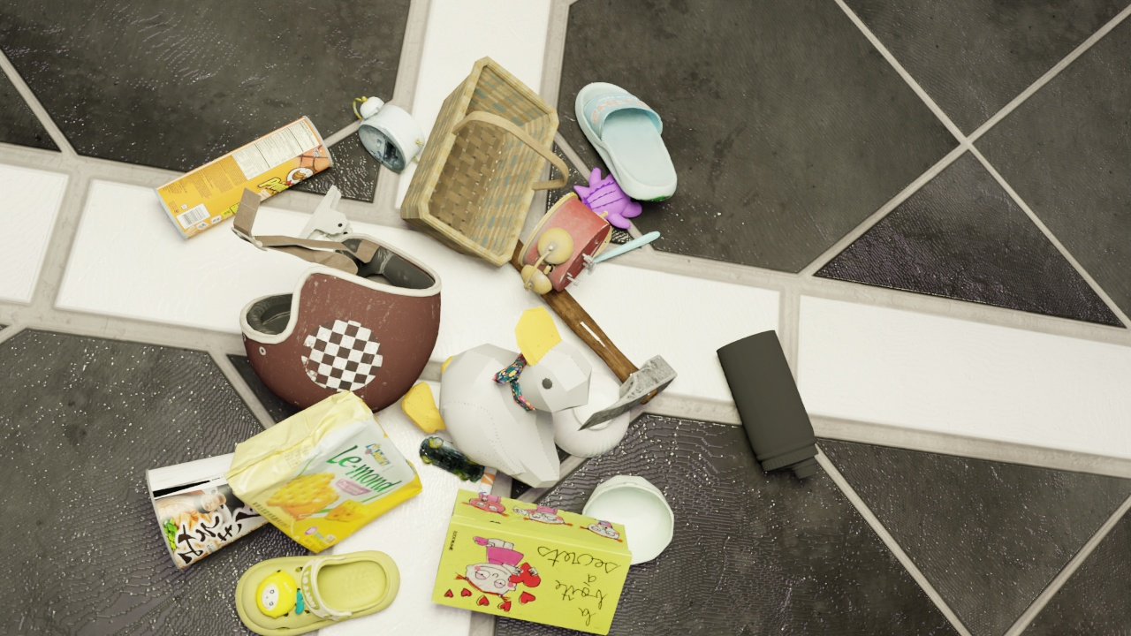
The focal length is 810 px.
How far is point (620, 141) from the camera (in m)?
1.124
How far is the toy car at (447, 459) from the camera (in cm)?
104.6
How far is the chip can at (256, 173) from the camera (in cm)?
107.8
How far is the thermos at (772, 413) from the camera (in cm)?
110.9
